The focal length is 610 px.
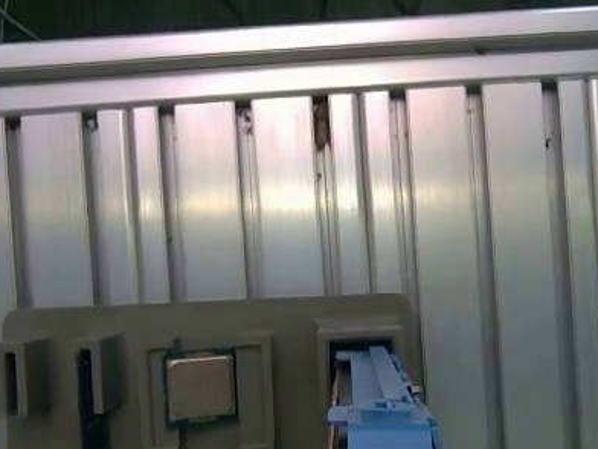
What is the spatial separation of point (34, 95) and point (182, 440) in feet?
0.633

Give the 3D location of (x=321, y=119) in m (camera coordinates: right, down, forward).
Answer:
(0.012, -0.054, 0.322)

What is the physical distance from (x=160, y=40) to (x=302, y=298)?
152 mm

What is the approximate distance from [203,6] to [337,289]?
1003 mm

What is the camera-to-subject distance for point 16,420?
30.8cm

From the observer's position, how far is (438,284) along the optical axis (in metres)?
0.309

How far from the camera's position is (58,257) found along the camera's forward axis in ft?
1.057

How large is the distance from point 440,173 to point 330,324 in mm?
98

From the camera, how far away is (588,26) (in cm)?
31.1

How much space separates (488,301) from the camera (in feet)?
1.010

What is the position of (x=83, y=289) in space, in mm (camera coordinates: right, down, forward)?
(-111, 34, 320)

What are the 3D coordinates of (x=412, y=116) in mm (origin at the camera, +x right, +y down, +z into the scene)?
(59, -55, 316)

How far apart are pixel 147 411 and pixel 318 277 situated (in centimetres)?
10.7

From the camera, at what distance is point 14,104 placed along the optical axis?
329 millimetres

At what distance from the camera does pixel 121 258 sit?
320mm

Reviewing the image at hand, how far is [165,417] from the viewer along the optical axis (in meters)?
0.295

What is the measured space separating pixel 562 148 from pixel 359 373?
0.618 ft

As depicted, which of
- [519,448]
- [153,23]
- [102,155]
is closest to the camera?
[519,448]

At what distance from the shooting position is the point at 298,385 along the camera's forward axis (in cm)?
30.0

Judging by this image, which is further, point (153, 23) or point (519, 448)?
point (153, 23)

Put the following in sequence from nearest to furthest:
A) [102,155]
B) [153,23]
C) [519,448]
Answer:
[519,448] < [102,155] < [153,23]

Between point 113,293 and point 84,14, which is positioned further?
point 84,14
